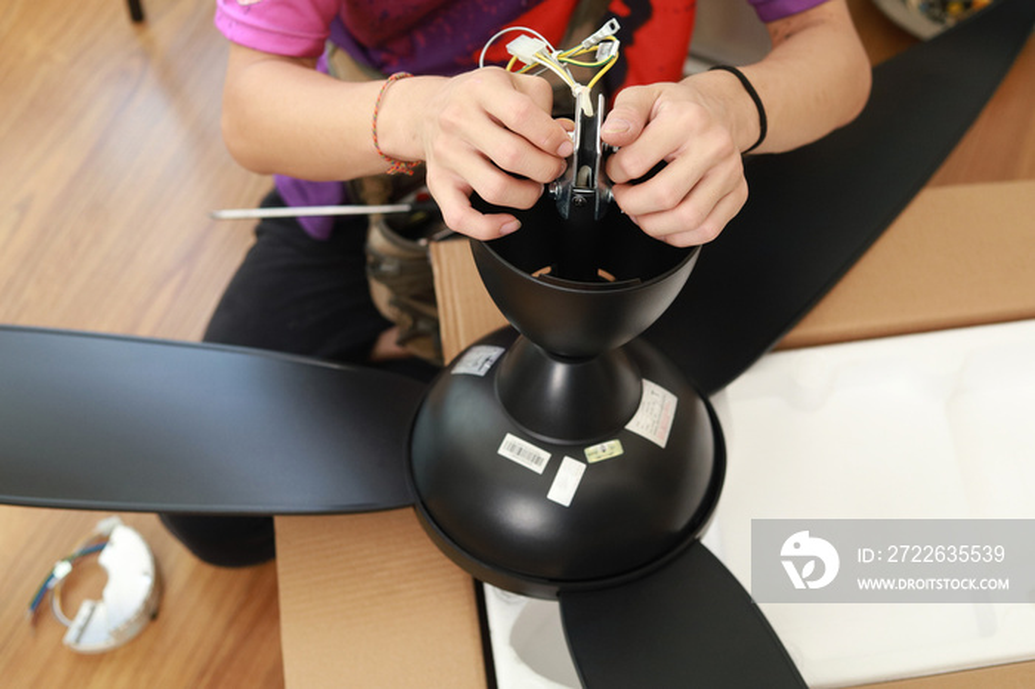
Prompt: How much farther off is the white plastic part @ x=119, y=595 than the beaded bracelet @ x=373, y=127?
Response: About 36.5 cm

Prompt: How much farther off is the black wristband @ x=753, y=98 than the fan motor housing @ x=559, y=473?
Response: About 12.2 cm

Prompt: How much farther off is the surface at x=899, y=320 than the surface at x=491, y=439?
Response: About 17.5 cm

Prompt: Distance of the surface at x=674, y=540 from the lens?
Response: About 69.7 cm

Prompt: Does the surface at x=306, y=504 fall at a range of less than 40 cm from the camera? Return a boolean.
Response: False

